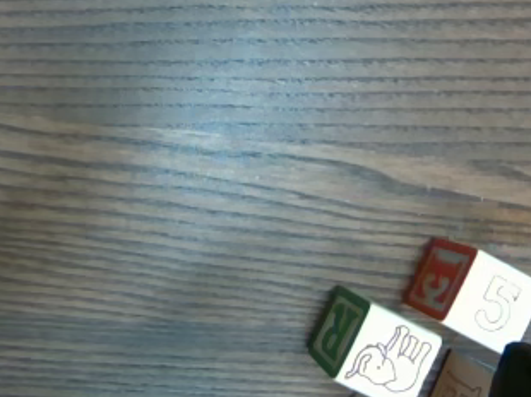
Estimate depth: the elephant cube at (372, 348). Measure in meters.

0.189 meters

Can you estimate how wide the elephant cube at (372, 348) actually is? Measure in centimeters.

2.9 centimeters

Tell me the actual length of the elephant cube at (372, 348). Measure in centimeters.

4.1 centimeters

